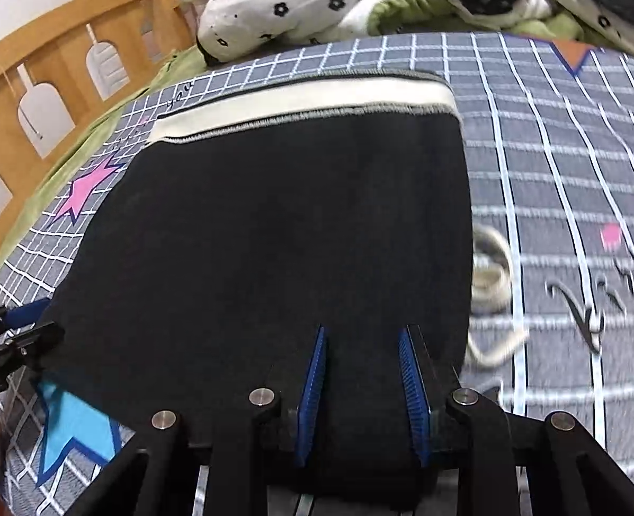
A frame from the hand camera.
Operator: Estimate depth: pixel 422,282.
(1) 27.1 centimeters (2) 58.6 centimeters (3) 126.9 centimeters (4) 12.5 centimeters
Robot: 4
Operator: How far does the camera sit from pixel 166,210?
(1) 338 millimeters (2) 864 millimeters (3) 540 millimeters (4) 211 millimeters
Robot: 4
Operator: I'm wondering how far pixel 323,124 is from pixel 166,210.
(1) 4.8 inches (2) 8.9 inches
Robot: 1
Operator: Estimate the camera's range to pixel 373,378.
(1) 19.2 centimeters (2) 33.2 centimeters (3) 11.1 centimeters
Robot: 3
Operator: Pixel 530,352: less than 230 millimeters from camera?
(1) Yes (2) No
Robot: 1
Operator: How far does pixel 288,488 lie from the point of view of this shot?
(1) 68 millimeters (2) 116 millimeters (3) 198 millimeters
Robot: 2
